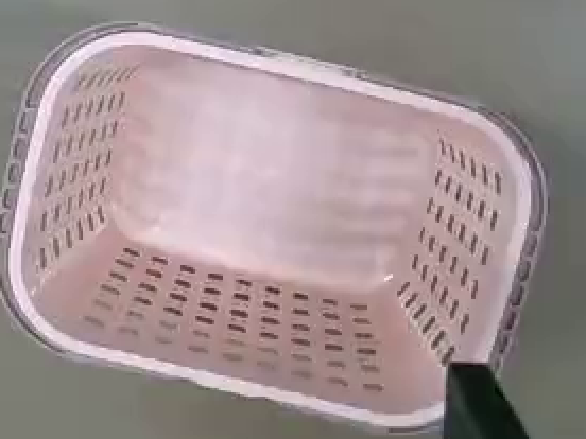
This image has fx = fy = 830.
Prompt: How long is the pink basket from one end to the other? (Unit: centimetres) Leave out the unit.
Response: 29.6

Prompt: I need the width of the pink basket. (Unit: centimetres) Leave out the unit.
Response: 20.0

